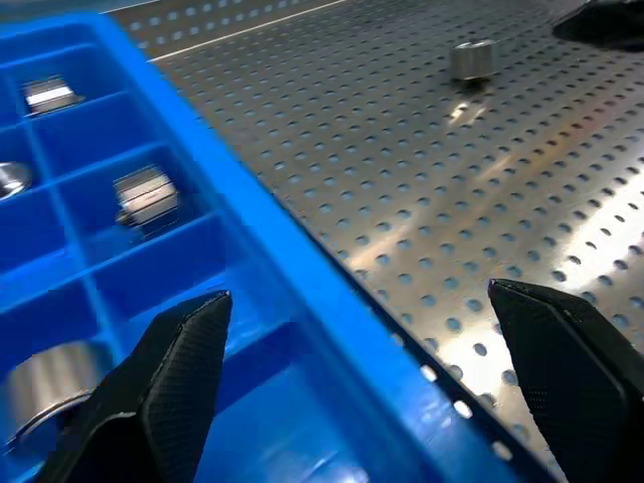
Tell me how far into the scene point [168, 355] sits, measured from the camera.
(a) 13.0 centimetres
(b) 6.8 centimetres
b
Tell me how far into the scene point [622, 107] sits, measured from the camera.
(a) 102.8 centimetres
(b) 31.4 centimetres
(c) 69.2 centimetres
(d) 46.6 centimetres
b
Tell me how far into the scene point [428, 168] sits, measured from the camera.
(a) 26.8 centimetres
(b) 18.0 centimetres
a
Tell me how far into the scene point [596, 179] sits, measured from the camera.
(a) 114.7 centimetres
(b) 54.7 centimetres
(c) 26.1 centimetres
c
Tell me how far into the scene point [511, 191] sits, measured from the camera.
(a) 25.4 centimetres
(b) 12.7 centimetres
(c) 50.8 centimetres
a
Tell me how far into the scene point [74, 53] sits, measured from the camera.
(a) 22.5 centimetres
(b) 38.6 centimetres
a
